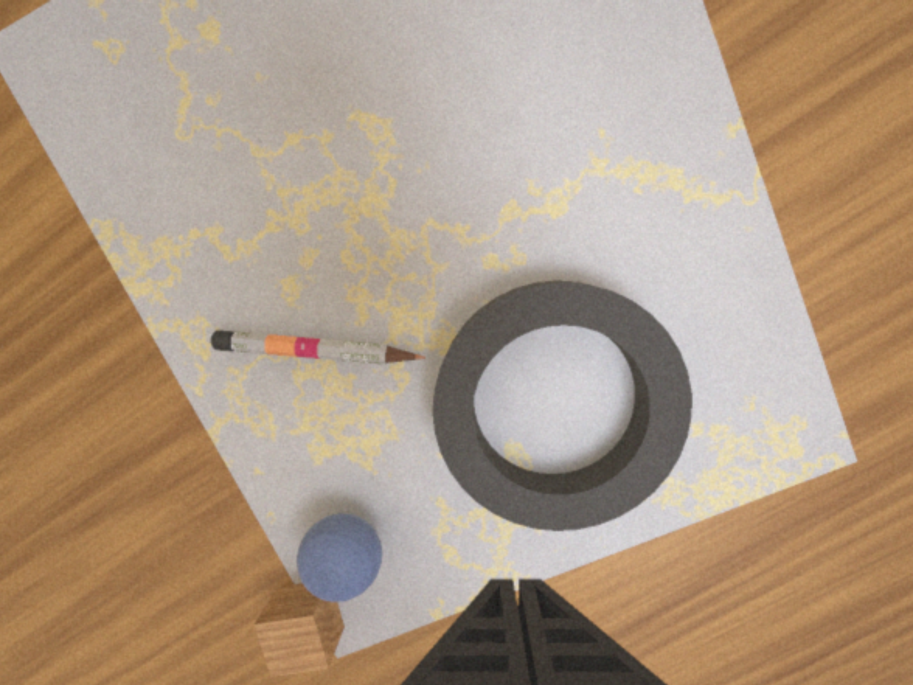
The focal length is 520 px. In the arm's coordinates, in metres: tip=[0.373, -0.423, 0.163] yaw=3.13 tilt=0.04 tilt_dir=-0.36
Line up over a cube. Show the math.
Cube: pixel (298, 631)
Going straight down, the gripper lands at: (497, 404)
Offset right in the picture ≈ -0.094 m
Offset up in the picture ≈ -0.104 m
Picture right, in the arm's axes = (cos(yaw), sin(yaw)) = (cos(3.13), sin(3.13)) = (-1.000, 0.012)
Picture up, in the arm's axes = (-sin(yaw), cos(yaw)) = (-0.012, -1.000)
Move = offset right · picture right + offset up · picture up = -0.094 · (-1.000, 0.012) + (-0.104) · (-0.012, -1.000) = (0.095, 0.103) m
Target = tip + move = (0.373, -0.423) + (0.095, 0.103) = (0.468, -0.320) m
Length of the move = √(0.095² + 0.103²) = 0.140 m
Lined up to begin with (within 0.02 m)? 0.140 ≥ 0.02, so no
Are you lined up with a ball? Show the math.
Ball: pixel (339, 558)
Going straight down, the gripper lands at: (497, 404)
Offset right in the picture ≈ -0.070 m
Offset up in the picture ≈ -0.061 m
Picture right, in the arm's axes = (cos(yaw), sin(yaw)) = (cos(3.13), sin(3.13)) = (-1.000, 0.012)
Picture up, in the arm's axes = (-sin(yaw), cos(yaw)) = (-0.012, -1.000)
Move = offset right · picture right + offset up · picture up = -0.070 · (-1.000, 0.012) + (-0.061) · (-0.012, -1.000) = (0.071, 0.060) m
Target = tip + move = (0.373, -0.423) + (0.071, 0.060) = (0.444, -0.363) m
Length of the move = √(0.071² + 0.060²) = 0.093 m
Lined up (within 0.02 m)? 0.093 ≥ 0.02, so no
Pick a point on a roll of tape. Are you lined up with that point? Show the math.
Roll of tape: pixel (600, 479)
Going straight down, the gripper lands at: (497, 404)
Offset right in the picture ≈ 0.046 m
Offset up in the picture ≈ -0.030 m
Picture right, in the arm's axes = (cos(yaw), sin(yaw)) = (cos(3.13), sin(3.13)) = (-1.000, 0.012)
Picture up, in the arm's axes = (-sin(yaw), cos(yaw)) = (-0.012, -1.000)
Move = offset right · picture right + offset up · picture up = 0.046 · (-1.000, 0.012) + (-0.030) · (-0.012, -1.000) = (-0.046, 0.031) m
Target = tip + move = (0.373, -0.423) + (-0.046, 0.031) = (0.327, -0.392) m
Length of the move = √((-0.046)² + 0.031²) = 0.055 m
Lined up (within 0.02 m)? 0.055 ≥ 0.02, so no
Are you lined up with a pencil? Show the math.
Pencil: pixel (309, 348)
Going straight down, the gripper lands at: (497, 404)
Offset right in the picture ≈ -0.086 m
Offset up in the picture ≈ 0.028 m
Picture right, in the arm's axes = (cos(yaw), sin(yaw)) = (cos(3.13), sin(3.13)) = (-1.000, 0.012)
Picture up, in the arm's axes = (-sin(yaw), cos(yaw)) = (-0.012, -1.000)
Move = offset right · picture right + offset up · picture up = -0.086 · (-1.000, 0.012) + 0.028 · (-0.012, -1.000) = (0.086, -0.029) m
Target = tip + move = (0.373, -0.423) + (0.086, -0.029) = (0.459, -0.452) m
Length of the move = √(0.086² + (-0.029)²) = 0.091 m
Lined up (within 0.02 m)? 0.091 ≥ 0.02, so no
